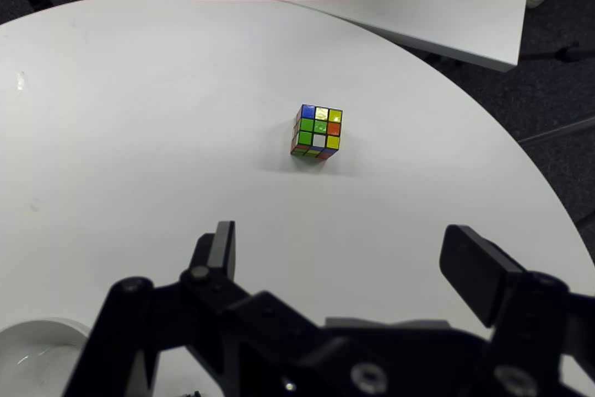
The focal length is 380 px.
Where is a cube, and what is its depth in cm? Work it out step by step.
Location: (319, 120)
Edges: (313, 157), (321, 106)
Apparent span = sqrt((321 - 313)^2 + (157 - 106)^2) = 52 px
True span ≈ 6.6 cm
Distance from the camera = focal length * true span / apparent span = 380 * 6.6 / 52 = 48.2 cm
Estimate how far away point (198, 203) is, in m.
0.503
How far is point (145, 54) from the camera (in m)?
0.522
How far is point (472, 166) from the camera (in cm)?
54.6
